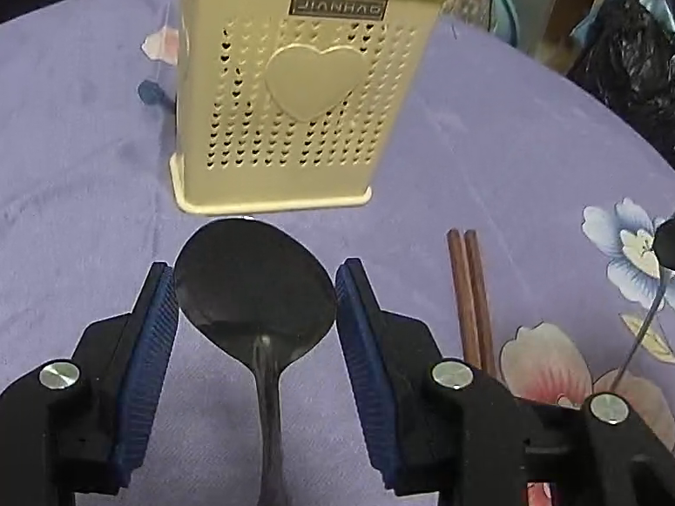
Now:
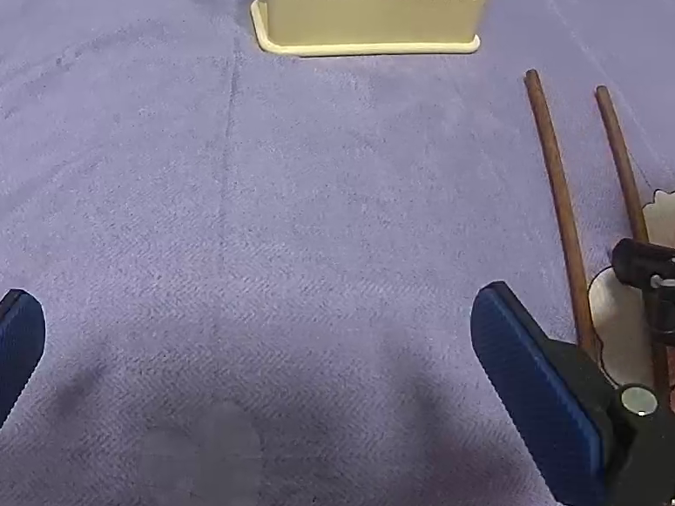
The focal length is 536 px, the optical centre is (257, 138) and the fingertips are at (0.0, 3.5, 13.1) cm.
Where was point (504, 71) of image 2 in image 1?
[391, 221]
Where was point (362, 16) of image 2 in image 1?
[266, 181]
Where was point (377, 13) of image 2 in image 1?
[279, 178]
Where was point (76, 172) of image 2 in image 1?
[27, 324]
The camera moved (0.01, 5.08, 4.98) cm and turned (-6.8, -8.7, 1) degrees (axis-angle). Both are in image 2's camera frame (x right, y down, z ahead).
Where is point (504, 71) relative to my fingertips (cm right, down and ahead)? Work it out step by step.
Match in image 1: (391, 221)
Lens distortion: too large to triangulate
Depth by eye ≈ 28.2 cm
Right of the camera ≈ 14.2 cm
Down from the camera ≈ -3.8 cm
From the fingertips = (right, down, depth) − fingertips = (14.2, -3.8, 28.2) − (0.0, 3.5, 13.1) = (14.2, -7.3, 15.1) cm
Between the fingers? no
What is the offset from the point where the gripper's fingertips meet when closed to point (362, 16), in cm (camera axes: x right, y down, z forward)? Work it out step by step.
Match in image 1: (266, 181)
Lens distortion: small
With the camera's turn undone = (266, 181) rotated by (6.8, 8.7, -1) degrees = (348, 116)
Shift in y = 116 − 16 = 100 px
Pixels from centre = 116 − 138 = -22 px
Depth = (focal length × move down − pixels from centre × move ahead) / shift = (536 × 5.08 − (-22) × 4.98) / 100 = (2722.88 − (-109.56)) / 100 = 2832.44 / 100 = 28.3 cm
Right of the camera ≈ 5.7 cm
Down from the camera ≈ -6.6 cm
From the fingertips = (right, down, depth) − fingertips = (5.7, -6.6, 28.3) − (0.0, 3.5, 13.1) = (5.7, -10.1, 15.2) cm
Between the fingers? no
